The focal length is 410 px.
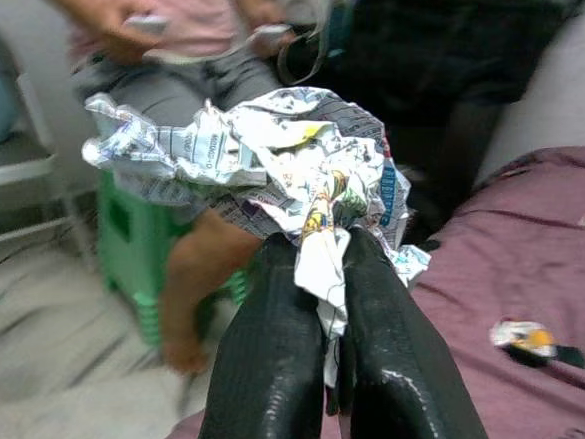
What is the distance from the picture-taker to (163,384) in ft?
3.144

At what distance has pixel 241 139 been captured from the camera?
0.317 ft

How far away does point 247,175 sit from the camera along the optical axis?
3.64 inches

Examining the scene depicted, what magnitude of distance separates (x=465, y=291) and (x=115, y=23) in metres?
0.730

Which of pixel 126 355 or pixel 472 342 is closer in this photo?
pixel 472 342

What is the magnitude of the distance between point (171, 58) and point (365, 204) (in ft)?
2.510

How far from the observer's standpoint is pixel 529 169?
1.055 meters

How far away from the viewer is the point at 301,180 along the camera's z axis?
9.6 centimetres

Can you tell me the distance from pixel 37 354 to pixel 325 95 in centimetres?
114.0

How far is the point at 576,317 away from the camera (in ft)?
2.110

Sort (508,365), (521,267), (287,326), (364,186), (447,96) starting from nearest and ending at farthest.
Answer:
(287,326), (364,186), (508,365), (521,267), (447,96)

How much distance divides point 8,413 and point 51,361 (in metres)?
0.133

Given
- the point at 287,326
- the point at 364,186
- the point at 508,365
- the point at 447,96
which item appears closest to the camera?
the point at 287,326

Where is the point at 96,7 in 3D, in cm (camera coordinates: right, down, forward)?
(-33.1, -35.8, 68.0)

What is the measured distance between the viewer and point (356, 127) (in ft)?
0.388

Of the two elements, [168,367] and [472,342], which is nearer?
[472,342]

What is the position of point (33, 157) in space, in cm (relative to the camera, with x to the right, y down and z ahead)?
(-67.8, -16.2, 104.9)

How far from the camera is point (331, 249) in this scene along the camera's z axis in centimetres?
7.1

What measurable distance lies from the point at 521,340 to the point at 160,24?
2.442ft

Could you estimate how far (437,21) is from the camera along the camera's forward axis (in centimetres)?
91.0

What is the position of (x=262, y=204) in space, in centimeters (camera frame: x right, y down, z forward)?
(-0.7, -0.3, 9.4)

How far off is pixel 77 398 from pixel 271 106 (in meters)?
1.031

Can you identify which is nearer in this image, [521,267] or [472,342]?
[472,342]
